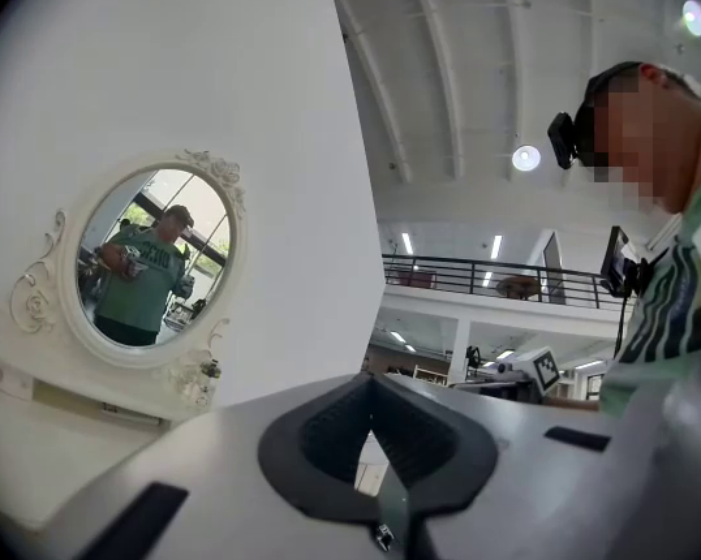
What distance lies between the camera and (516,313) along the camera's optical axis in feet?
9.063

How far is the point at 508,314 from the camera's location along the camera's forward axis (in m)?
2.814

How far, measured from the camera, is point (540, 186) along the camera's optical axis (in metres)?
3.386

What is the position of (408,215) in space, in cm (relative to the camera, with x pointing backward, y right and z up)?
(-515.5, 159.4, 180.5)

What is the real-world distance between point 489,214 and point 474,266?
72.04 inches

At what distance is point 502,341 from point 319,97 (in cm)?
515.4

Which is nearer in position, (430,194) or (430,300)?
(430,300)

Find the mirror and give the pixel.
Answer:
(146, 258)

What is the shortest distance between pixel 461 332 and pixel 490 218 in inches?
129.23

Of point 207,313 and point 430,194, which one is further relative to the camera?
point 430,194

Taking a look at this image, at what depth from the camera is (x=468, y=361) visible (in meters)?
2.790

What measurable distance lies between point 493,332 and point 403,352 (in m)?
3.613

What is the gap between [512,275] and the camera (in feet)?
10.845

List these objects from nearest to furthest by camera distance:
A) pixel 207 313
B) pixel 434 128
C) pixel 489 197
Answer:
pixel 207 313 < pixel 434 128 < pixel 489 197

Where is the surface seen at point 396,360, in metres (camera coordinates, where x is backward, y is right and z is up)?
(-6.379, 1.559, -2.778)

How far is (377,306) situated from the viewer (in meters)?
1.966

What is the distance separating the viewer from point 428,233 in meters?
5.570

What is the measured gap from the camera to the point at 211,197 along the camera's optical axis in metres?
0.570
